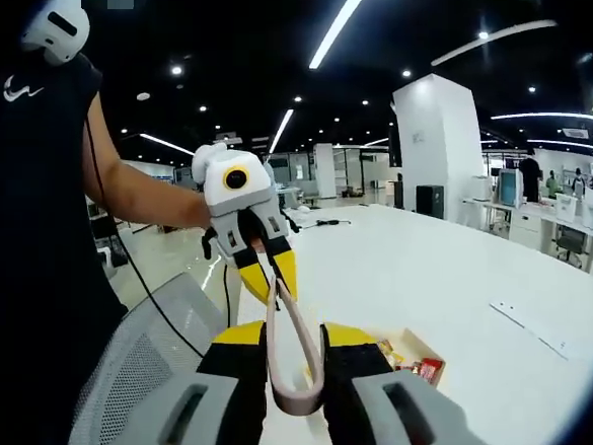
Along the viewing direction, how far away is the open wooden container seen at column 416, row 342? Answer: Along the camera's viewing axis, the open wooden container seen at column 416, row 342 is 0.27 metres out.
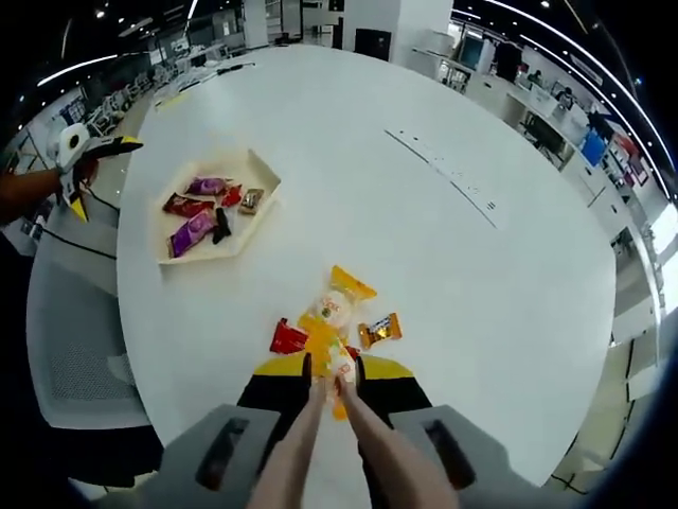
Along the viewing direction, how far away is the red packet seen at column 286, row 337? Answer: Along the camera's viewing axis, the red packet seen at column 286, row 337 is 0.20 metres out.
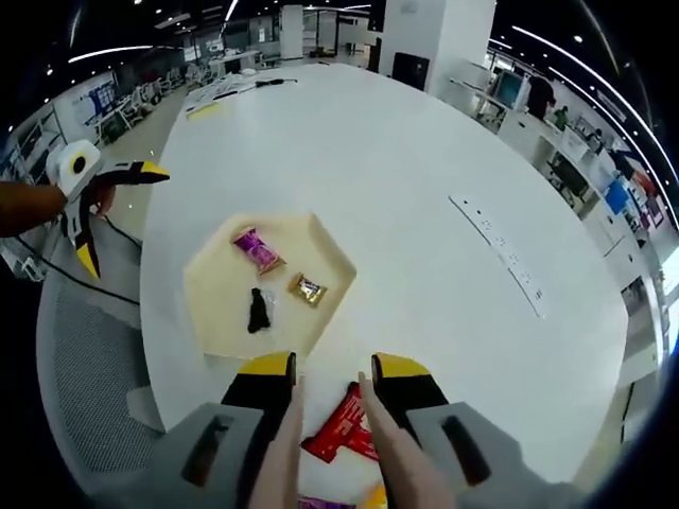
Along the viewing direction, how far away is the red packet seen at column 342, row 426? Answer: Along the camera's viewing axis, the red packet seen at column 342, row 426 is 0.18 metres out.
